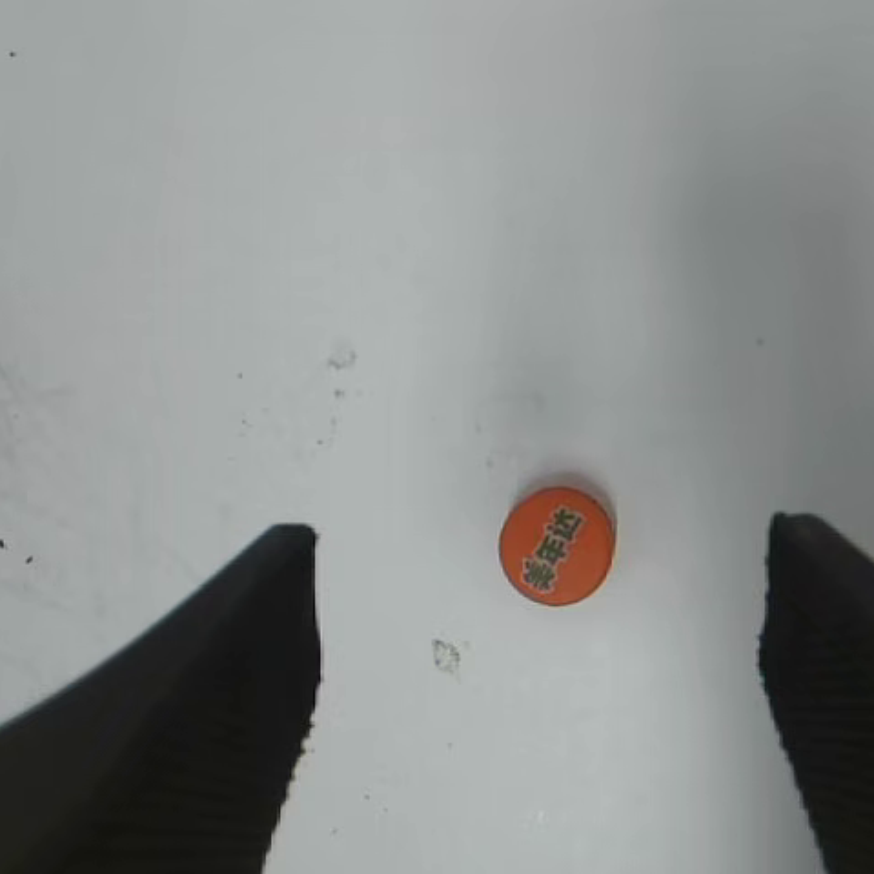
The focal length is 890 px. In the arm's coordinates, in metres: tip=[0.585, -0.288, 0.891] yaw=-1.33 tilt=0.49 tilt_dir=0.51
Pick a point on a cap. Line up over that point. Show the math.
Cap: at (556, 543)
Where the gripper would land: (592, 525)
Error right in the picture ≈ -0.008 m
Error up in the picture ≈ -0.004 m
Picture right, in the arm's axes = (cos(yaw), sin(yaw)) = (cos(-1.33), sin(-1.33)) = (0.238, -0.971)
Picture up, in the arm's axes = (-sin(yaw), cos(yaw)) = (0.971, 0.238)
Move = error right * picture right + error up * picture up = -0.008 * (0.238, -0.971) + (-0.004) * (0.971, 0.238) = (-0.006, 0.007) m
Goal = tip + move = (0.585, -0.288) + (-0.006, 0.007) = (0.579, -0.281) m
Length of the move = sqrt((-0.006)^2 + 0.007^2) = 0.009 m
Lined up already (within 0.02 m)? 0.009 < 0.02, so yes
